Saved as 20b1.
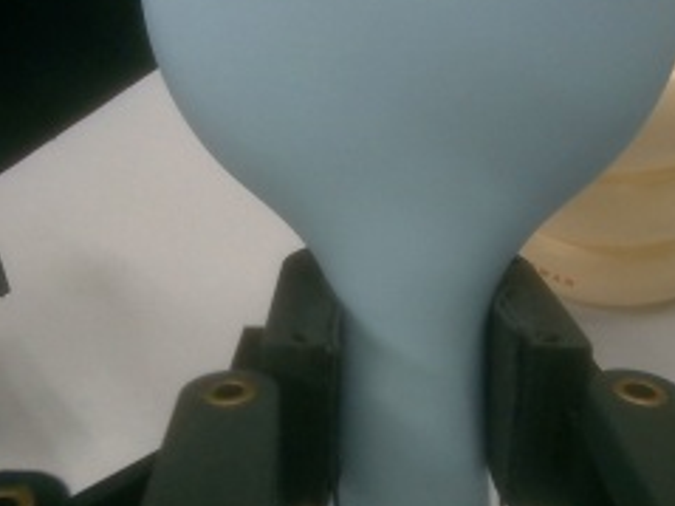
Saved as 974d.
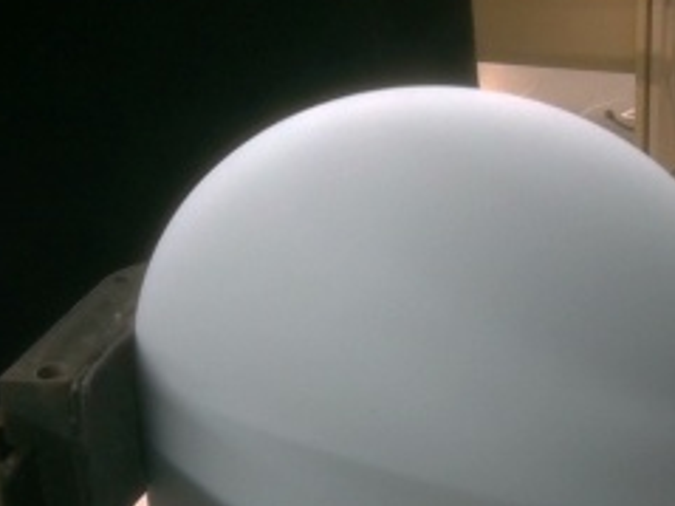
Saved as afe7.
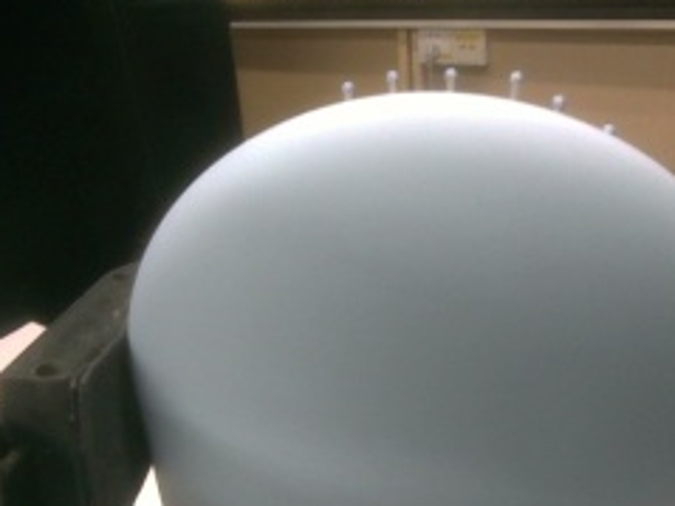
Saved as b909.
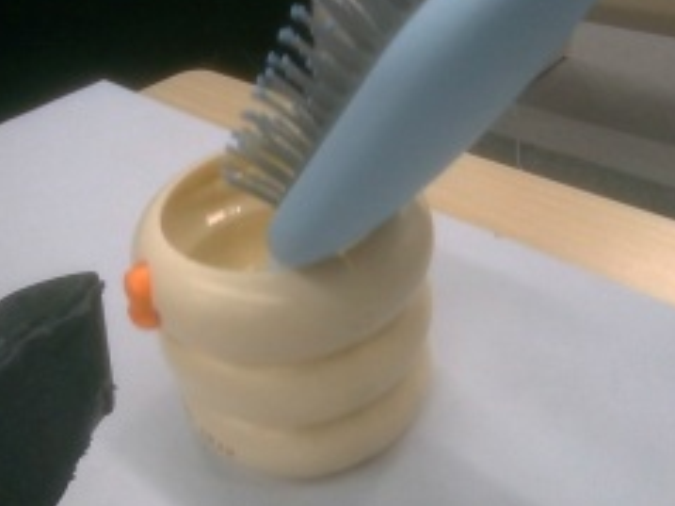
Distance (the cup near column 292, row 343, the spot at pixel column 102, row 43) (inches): 52.3
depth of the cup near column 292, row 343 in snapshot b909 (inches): 7.3
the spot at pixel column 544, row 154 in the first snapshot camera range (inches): 3.0
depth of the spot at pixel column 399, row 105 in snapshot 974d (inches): 3.0
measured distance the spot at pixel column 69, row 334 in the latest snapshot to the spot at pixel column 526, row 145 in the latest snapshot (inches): 71.3
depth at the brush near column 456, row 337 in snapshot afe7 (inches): 2.6
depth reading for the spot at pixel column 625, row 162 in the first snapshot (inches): 7.1
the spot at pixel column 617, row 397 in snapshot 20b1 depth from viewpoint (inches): 2.7
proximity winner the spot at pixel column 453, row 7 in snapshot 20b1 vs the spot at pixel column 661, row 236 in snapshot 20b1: spot at pixel column 453, row 7 in snapshot 20b1
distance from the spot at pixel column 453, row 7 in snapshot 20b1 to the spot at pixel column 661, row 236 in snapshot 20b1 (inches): 6.2
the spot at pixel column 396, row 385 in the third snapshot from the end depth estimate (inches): 2.7
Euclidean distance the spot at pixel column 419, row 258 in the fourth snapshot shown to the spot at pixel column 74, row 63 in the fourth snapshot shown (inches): 51.1
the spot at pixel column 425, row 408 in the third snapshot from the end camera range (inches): 2.6
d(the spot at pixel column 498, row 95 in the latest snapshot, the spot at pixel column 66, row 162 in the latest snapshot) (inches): 15.0
